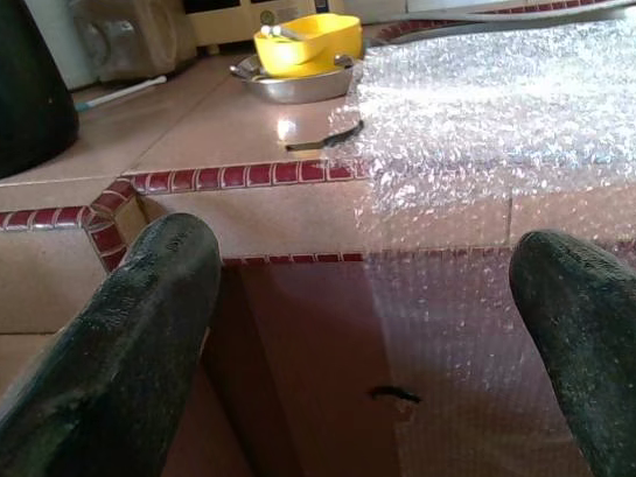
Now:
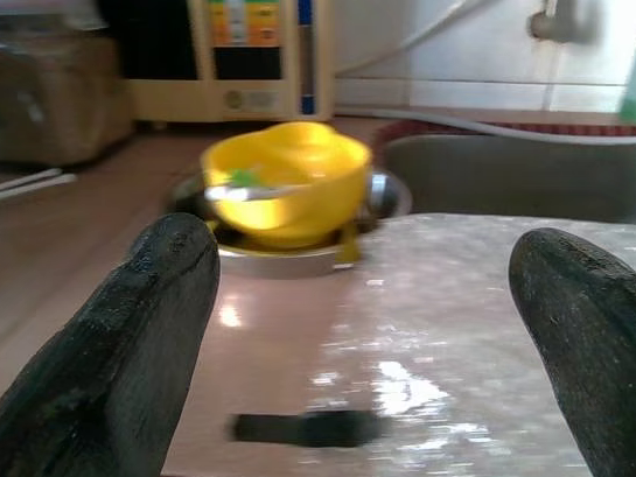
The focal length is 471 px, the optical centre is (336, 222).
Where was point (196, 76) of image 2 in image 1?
[237, 3]
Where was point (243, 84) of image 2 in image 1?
[272, 4]
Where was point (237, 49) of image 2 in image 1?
out of view
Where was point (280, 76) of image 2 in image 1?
out of view
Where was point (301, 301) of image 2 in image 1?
[322, 106]
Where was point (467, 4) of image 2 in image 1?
out of view
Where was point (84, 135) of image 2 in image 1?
[166, 53]
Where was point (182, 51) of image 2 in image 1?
out of view
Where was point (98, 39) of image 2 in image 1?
out of view
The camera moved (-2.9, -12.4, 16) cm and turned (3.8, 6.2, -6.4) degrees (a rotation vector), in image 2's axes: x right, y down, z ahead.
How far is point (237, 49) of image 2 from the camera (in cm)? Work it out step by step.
In image 1: out of view, so can't triangulate
Estimated depth ≈ 46.5 cm
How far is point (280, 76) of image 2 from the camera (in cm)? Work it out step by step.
In image 1: out of view, so can't triangulate
Estimated depth ≈ 47.7 cm
